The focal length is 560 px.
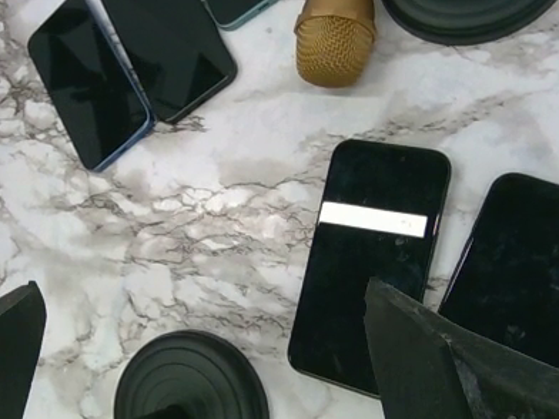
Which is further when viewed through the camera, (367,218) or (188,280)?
(188,280)

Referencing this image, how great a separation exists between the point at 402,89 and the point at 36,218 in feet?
0.995

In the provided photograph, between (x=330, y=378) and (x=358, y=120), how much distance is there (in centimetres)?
16.0

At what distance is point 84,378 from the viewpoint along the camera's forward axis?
1.336 feet

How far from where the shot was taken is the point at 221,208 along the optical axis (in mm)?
386

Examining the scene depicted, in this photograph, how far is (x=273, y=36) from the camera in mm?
392

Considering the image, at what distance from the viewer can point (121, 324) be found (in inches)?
15.82

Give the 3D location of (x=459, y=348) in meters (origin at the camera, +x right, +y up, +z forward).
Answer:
(0.030, -0.024, 0.098)

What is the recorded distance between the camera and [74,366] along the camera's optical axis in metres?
0.412

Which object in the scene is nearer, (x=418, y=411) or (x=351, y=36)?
(x=418, y=411)

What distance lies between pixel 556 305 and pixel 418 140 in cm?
11.8

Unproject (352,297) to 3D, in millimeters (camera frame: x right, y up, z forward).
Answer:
(43, -53, 339)

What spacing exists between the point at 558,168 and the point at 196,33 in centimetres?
25.3

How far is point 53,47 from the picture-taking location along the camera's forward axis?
45.5 centimetres

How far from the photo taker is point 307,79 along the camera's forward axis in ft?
1.148

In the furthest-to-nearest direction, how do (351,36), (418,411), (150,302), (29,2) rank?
(29,2) > (150,302) > (351,36) > (418,411)

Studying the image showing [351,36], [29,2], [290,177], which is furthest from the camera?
[29,2]

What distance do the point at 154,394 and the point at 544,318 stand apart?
0.784ft

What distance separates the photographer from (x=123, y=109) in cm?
41.9

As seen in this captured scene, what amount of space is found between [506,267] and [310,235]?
0.376 feet

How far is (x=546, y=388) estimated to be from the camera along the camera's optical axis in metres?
0.080

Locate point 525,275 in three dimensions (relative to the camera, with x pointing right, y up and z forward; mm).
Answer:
(129, -35, 307)

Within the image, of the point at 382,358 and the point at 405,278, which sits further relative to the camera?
the point at 405,278
